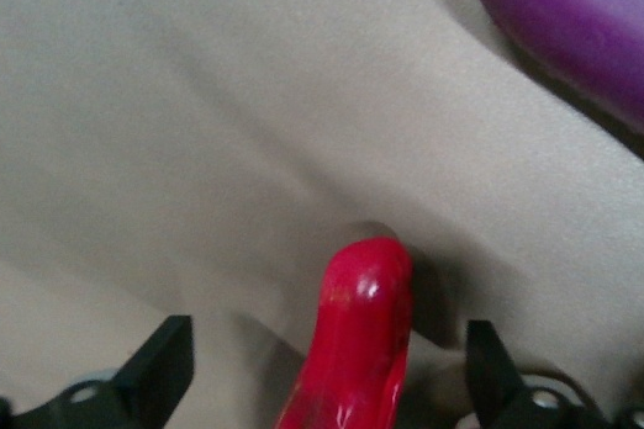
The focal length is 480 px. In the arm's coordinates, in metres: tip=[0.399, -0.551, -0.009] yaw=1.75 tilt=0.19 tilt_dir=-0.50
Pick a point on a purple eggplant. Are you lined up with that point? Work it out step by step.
Purple eggplant: pixel (629, 8)
Spot straight below the gripper: (330, 348)
Gap right in the image ≈ 0.071 m
Gap up in the image ≈ 0.107 m
Image right, in the arm's axes = (cos(yaw), sin(yaw)) = (cos(1.75), sin(1.75)) = (-0.178, 0.984)
Image up, in the arm's axes = (-sin(yaw), cos(yaw)) = (-0.984, -0.178)
Move = gap right × image right + gap up × image up = 0.071 × (-0.178, 0.984) + 0.107 × (-0.984, -0.178) = (-0.118, 0.051) m
Goal = tip + move = (0.399, -0.551) + (-0.118, 0.051) = (0.281, -0.500) m
Length of the move = √((-0.118)² + 0.051²) = 0.129 m
Lined up (within 0.02 m)? 0.129 ≥ 0.02, so no
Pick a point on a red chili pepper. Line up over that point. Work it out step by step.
Red chili pepper: pixel (338, 414)
Spot straight below the gripper: (330, 348)
Gap right in the image ≈ 0.009 m
Gap up in the image ≈ 0.004 m
Image right, in the arm's axes = (cos(yaw), sin(yaw)) = (cos(1.75), sin(1.75)) = (-0.178, 0.984)
Image up, in the arm's axes = (-sin(yaw), cos(yaw)) = (-0.984, -0.178)
Move = gap right × image right + gap up × image up = 0.009 × (-0.178, 0.984) + 0.004 × (-0.984, -0.178) = (-0.006, 0.008) m
Goal = tip + move = (0.399, -0.551) + (-0.006, 0.008) = (0.393, -0.543) m
Length of the move = √((-0.006)² + 0.008²) = 0.010 m
Lined up before moving (within 0.02 m)? 0.010 < 0.02, so yes
